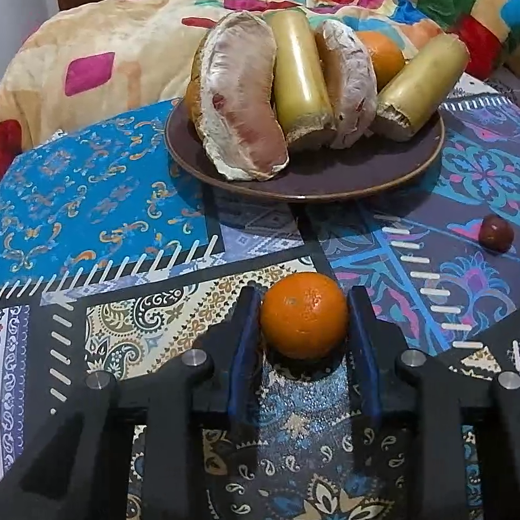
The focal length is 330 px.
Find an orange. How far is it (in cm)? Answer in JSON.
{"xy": [304, 316], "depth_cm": 10.6}
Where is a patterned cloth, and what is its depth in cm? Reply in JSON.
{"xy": [103, 211], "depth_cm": 17.7}
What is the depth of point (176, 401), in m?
0.06
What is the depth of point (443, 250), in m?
0.16
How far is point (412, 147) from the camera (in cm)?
20.1
